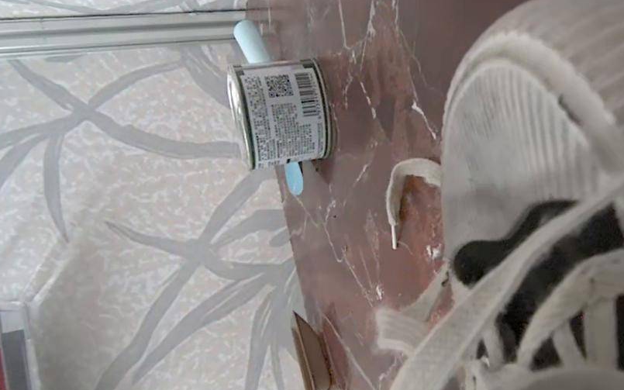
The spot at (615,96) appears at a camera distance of 0.087m.
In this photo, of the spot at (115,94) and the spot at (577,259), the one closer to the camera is the spot at (577,259).
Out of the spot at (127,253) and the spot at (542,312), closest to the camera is the spot at (542,312).
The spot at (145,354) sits 0.756m from the camera.
